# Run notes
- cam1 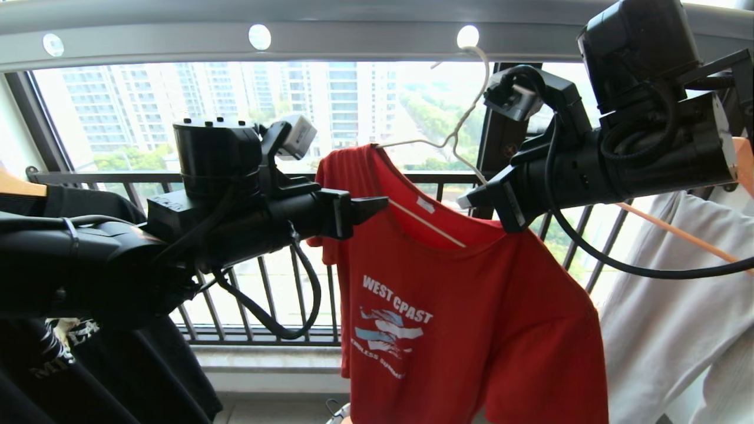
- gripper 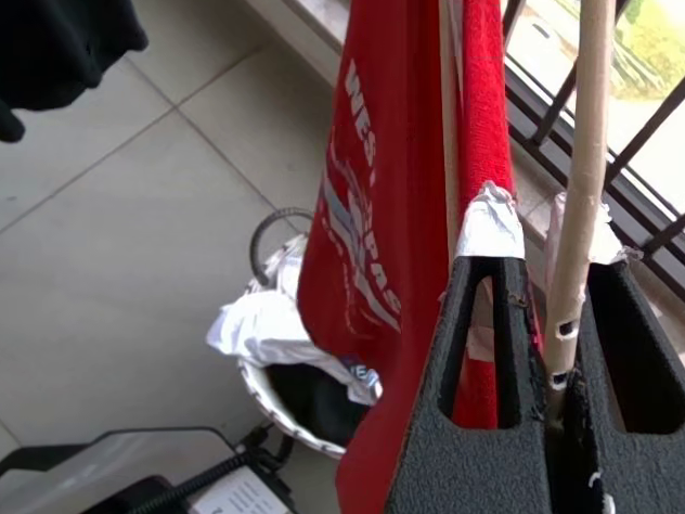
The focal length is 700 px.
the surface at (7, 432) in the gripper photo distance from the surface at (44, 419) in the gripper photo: 0.06 m.
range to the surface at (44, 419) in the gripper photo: 1.24 m.
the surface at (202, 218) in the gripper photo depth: 1.28 m.
